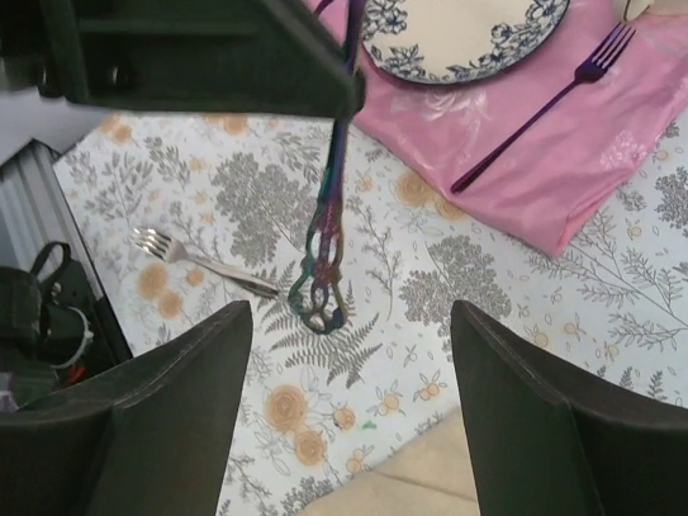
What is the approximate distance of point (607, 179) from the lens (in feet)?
1.30

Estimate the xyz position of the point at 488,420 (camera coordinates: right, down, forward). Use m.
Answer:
(0.032, 0.036, 0.110)

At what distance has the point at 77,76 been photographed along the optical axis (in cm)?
14.4

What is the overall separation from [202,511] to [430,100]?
0.45m

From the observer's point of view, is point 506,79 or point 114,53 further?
point 506,79

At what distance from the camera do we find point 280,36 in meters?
0.14

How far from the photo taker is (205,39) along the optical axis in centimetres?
14.5

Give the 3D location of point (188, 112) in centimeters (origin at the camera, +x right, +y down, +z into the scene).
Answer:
(-4.8, -4.5, 15.4)

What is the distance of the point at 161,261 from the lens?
55.3 cm

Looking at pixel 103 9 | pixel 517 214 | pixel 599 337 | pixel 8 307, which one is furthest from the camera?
pixel 8 307

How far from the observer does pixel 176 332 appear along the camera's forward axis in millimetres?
516

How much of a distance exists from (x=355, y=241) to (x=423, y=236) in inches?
2.62

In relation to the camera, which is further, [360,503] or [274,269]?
[274,269]

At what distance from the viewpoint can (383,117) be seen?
50.0 cm

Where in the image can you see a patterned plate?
[466,3]

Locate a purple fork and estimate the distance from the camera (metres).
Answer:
(544, 110), 0.451 metres

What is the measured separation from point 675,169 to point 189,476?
44.4cm

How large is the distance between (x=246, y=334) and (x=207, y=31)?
8.8 centimetres

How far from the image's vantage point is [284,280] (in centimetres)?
49.2
